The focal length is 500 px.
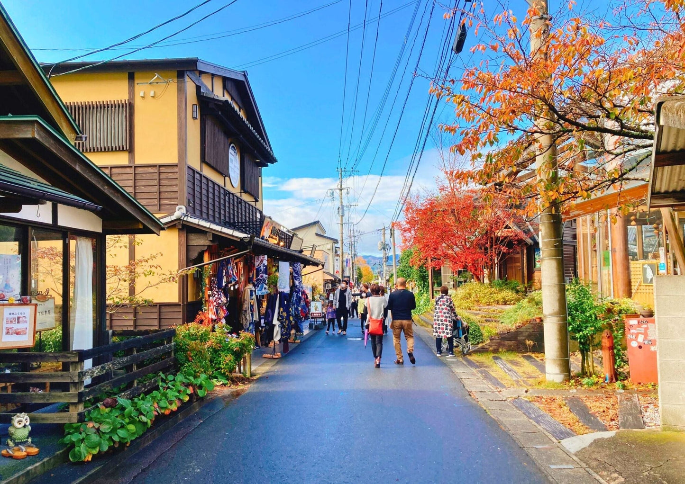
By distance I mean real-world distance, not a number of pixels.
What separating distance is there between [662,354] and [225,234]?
912 cm

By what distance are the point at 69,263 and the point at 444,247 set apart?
16.1 meters

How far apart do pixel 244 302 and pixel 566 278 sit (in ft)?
51.9

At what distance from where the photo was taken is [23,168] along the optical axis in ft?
20.5

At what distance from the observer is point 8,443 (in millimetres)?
4828

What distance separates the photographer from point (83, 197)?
7219 mm

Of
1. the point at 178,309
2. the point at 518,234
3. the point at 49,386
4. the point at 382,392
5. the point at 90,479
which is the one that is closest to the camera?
the point at 90,479

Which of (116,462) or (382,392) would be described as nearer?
(116,462)

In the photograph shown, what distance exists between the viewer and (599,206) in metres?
9.47

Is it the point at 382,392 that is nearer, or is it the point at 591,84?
the point at 591,84

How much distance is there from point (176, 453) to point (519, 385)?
5957mm

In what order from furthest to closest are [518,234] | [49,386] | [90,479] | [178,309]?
[518,234], [178,309], [49,386], [90,479]

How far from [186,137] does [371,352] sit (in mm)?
7615

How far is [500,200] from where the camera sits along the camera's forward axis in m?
13.5

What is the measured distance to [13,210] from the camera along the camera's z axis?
5148 mm

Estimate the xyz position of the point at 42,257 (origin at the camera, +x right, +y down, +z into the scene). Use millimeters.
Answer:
(-3938, 203, 6586)

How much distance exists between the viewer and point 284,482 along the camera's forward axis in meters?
4.75

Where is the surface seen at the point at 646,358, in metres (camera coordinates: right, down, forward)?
(4.85, 1.86, 7.99)

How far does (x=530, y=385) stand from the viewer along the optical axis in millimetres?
8742

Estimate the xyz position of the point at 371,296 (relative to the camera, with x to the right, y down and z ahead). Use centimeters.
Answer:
(69, 131, 1199)

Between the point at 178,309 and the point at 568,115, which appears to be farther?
the point at 178,309

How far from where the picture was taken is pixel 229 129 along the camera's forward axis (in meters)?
15.8

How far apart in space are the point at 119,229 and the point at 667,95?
769 centimetres
